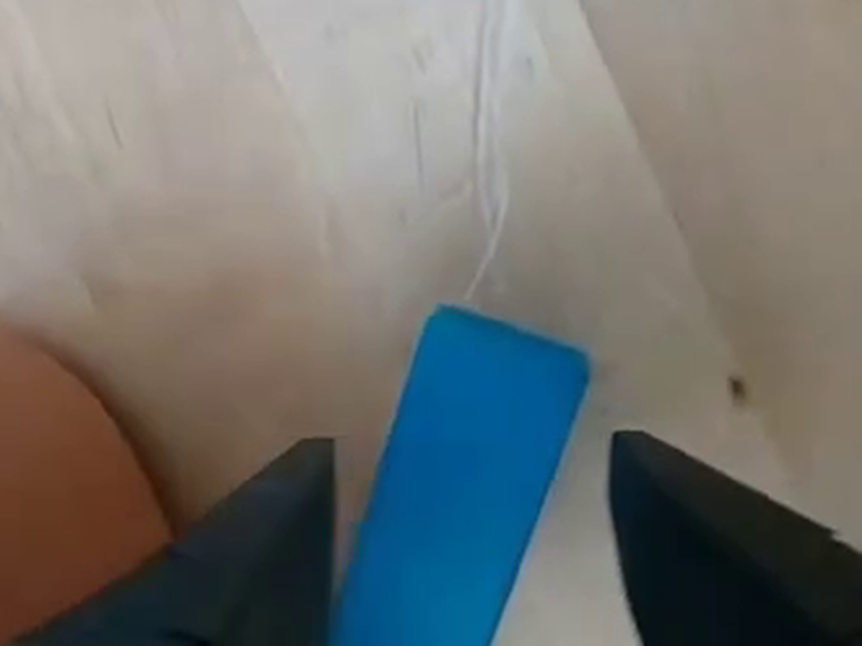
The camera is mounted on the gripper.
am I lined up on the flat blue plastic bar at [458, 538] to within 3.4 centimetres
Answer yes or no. yes
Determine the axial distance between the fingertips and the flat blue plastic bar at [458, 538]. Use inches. 0.3 inches forward.
